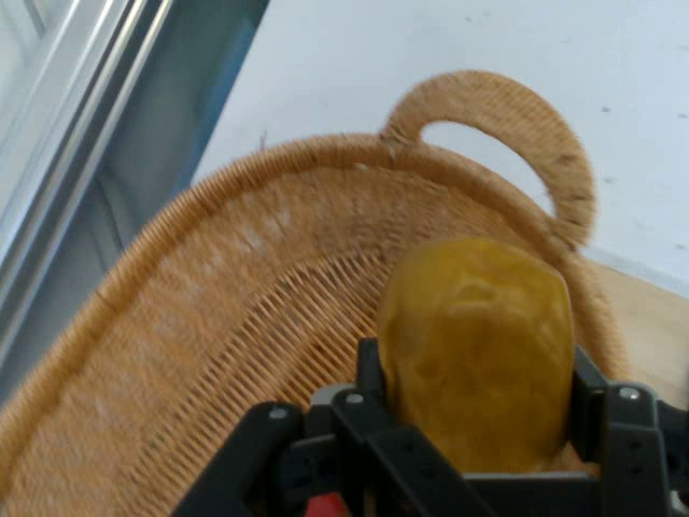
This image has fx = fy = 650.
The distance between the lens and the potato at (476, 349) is 148 millimeters.
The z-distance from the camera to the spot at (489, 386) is 148 millimeters.
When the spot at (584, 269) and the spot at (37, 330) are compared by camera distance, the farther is the spot at (37, 330).
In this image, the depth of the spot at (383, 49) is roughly 450 millimeters.
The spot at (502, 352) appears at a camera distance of 147 millimeters.
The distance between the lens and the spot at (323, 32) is 466 millimeters.
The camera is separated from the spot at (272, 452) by 120 millimeters.
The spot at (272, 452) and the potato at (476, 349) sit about 53 millimeters from each other.
